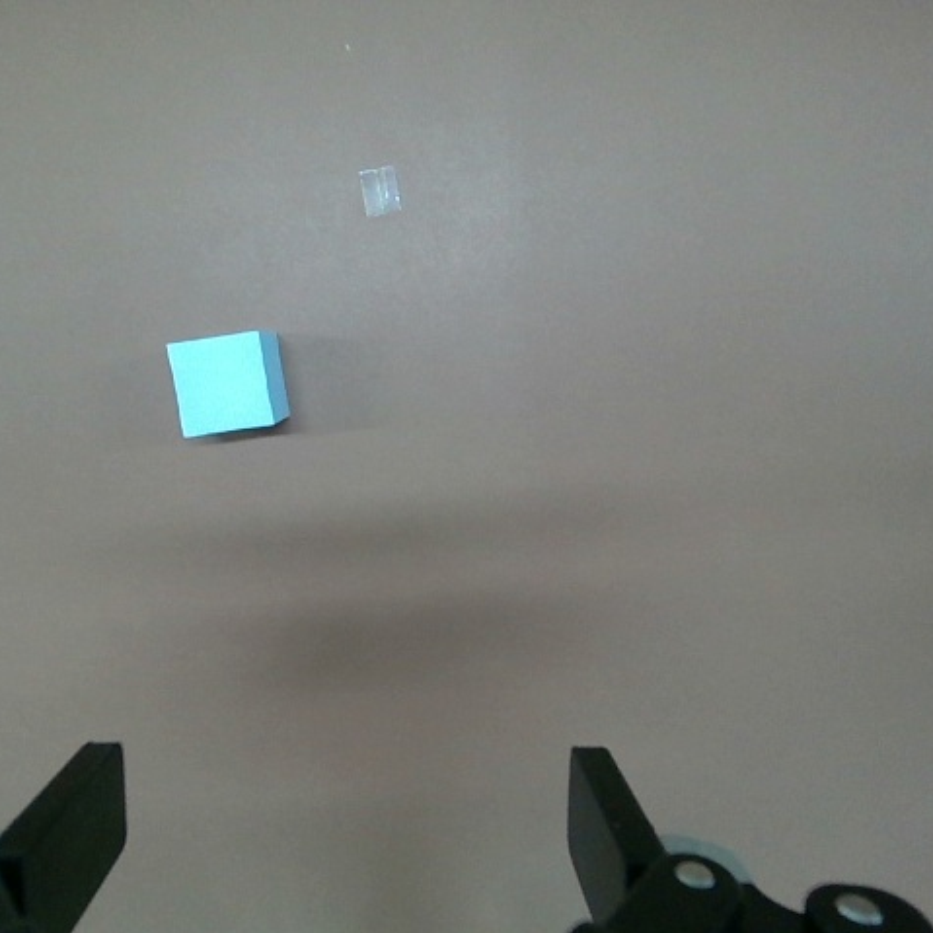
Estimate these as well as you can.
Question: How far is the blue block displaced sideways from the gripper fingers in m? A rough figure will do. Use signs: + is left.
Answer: 0.10

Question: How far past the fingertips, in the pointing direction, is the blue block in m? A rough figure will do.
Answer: 0.33

